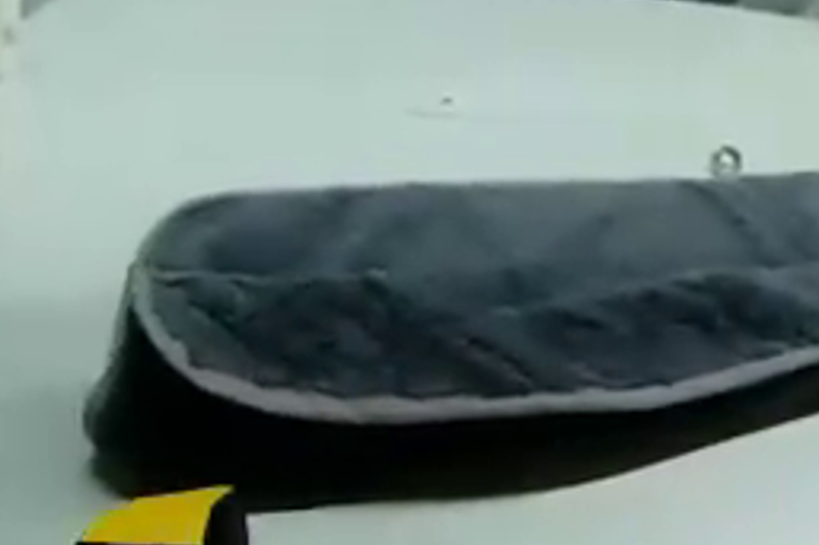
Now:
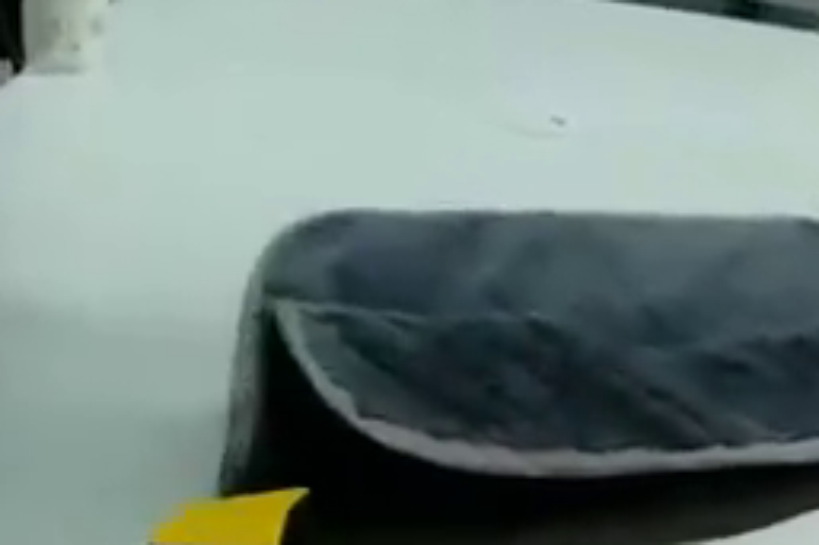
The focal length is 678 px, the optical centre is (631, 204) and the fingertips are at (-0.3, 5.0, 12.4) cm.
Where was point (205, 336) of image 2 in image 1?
[99, 314]
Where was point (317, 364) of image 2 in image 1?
[157, 322]
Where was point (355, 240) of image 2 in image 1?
[233, 220]
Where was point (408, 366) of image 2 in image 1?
[248, 324]
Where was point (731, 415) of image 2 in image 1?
[569, 366]
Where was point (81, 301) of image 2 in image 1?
out of view
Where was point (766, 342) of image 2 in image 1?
[623, 299]
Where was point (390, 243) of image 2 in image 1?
[263, 222]
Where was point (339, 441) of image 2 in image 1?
[176, 392]
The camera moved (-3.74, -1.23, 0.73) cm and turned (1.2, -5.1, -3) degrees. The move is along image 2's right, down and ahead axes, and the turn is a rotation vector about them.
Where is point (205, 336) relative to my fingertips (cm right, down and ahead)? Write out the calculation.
Same point in image 1: (99, 314)
Lens distortion: large, but it mostly cancels out here
With the camera's turn undone = (99, 314) rotated by (-1.2, 5.1, 3) degrees = (184, 296)
Shift in y = 296 - 336 = -40 px
Pixels from centre = 296 - 204 = 92 px
Depth = (focal length * move down - pixels from centre * move ahead) / shift = (678 * (-1.23) - 92 * 0.73) / (-40) = (-833.94 - 67.16) / (-40) = -901.1 / (-40) = 22.5 cm
Right of the camera: about -16.8 cm
Down from the camera: about 5.2 cm
Offset = (right, down, depth) - fingertips = (-16.8, 5.2, 22.5) - (-0.3, 5.0, 12.4) = (-16.5, 0.2, 10.1) cm
Would the fingertips close on that exact spot? no
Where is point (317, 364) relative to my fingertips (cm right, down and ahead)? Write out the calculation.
Same point in image 1: (157, 322)
Lens distortion: too large to triangulate
Depth: about 16.9 cm
Right of the camera: about -8.7 cm
Down from the camera: about 4.4 cm
Offset = (right, down, depth) - fingertips = (-8.7, 4.4, 16.9) - (-0.3, 5.0, 12.4) = (-8.4, -0.6, 4.5) cm
Would the fingertips close on that exact spot? no
